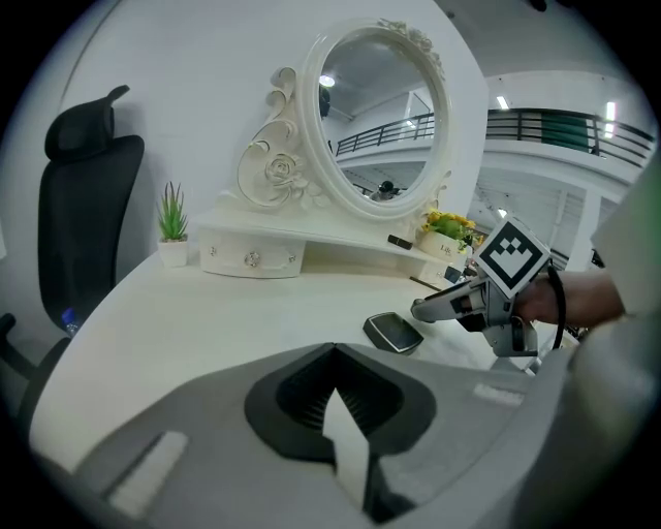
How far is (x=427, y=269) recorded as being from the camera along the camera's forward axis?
452 mm

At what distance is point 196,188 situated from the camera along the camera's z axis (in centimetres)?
24.6

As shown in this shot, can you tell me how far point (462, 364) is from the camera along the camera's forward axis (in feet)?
0.56

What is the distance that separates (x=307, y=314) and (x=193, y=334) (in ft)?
0.45

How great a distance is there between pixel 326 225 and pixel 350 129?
18.953 feet

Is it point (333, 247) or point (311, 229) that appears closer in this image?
point (311, 229)

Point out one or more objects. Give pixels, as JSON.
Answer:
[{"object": "small green plant", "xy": [172, 223]}, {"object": "oval mirror", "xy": [382, 113]}]

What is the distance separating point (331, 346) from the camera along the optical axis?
98 millimetres

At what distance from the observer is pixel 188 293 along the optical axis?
16.3 cm

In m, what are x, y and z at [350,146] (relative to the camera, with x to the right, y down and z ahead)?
(0.605, -3.872, 4.262)

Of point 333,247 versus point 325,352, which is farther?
point 333,247

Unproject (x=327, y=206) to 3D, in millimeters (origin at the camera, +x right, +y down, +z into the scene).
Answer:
(-9, -146, 361)

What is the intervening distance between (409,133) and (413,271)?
14.119 feet

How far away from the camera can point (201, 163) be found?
8.83 inches

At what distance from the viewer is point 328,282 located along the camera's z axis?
12.06 inches

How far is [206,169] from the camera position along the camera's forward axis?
23.4 centimetres

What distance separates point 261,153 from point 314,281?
0.904 ft

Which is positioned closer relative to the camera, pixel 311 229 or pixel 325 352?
pixel 325 352
